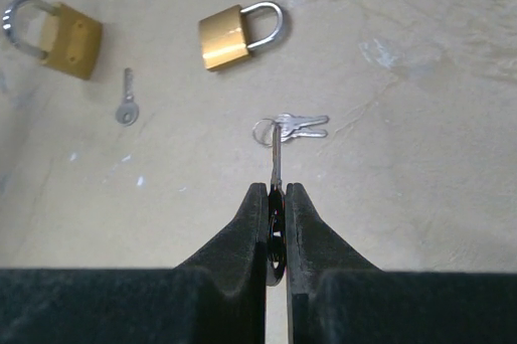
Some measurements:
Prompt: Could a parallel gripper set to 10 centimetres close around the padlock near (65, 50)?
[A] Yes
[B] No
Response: [A]

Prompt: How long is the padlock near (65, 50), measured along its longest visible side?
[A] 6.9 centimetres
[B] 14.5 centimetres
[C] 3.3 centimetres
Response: [A]

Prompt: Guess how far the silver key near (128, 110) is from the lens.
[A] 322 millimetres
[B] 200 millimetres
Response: [A]

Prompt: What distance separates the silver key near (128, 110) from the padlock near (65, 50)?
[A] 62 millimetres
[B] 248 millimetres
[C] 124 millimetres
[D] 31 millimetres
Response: [A]

